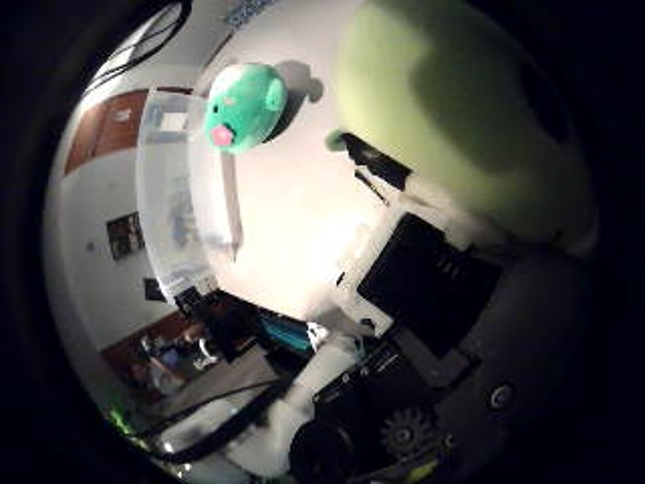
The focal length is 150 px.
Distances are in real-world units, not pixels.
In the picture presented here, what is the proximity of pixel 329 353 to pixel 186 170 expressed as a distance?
469 millimetres

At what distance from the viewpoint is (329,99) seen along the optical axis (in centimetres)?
13.6

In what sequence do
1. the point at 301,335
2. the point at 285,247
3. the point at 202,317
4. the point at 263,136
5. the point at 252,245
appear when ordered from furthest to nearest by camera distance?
the point at 202,317
the point at 301,335
the point at 252,245
the point at 285,247
the point at 263,136

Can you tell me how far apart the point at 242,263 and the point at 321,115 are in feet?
1.071

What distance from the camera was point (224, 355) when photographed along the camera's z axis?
736 millimetres

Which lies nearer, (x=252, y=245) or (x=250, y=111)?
(x=250, y=111)

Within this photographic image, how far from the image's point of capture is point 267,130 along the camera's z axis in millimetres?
153

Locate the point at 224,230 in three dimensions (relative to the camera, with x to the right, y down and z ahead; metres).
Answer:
(-0.215, -0.017, 0.311)

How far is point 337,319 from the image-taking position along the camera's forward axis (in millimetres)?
223

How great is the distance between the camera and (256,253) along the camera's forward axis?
0.285 meters

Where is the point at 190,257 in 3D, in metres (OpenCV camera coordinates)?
(-0.251, 0.037, 0.238)

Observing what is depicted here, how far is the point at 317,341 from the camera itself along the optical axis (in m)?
0.321

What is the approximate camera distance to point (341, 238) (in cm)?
18.1

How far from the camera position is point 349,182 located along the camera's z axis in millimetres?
156

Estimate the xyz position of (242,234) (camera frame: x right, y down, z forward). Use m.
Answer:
(-0.159, -0.007, 0.296)

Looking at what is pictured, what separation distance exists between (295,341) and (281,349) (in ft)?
4.311

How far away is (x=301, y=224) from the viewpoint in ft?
0.679

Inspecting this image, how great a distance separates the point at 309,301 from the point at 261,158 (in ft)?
0.805

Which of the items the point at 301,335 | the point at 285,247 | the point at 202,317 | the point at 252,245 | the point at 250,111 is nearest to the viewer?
the point at 250,111

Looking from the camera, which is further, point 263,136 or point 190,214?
point 190,214

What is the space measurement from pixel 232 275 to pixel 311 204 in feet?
1.110

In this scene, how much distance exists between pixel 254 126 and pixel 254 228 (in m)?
0.176

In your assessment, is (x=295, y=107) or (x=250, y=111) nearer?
(x=250, y=111)
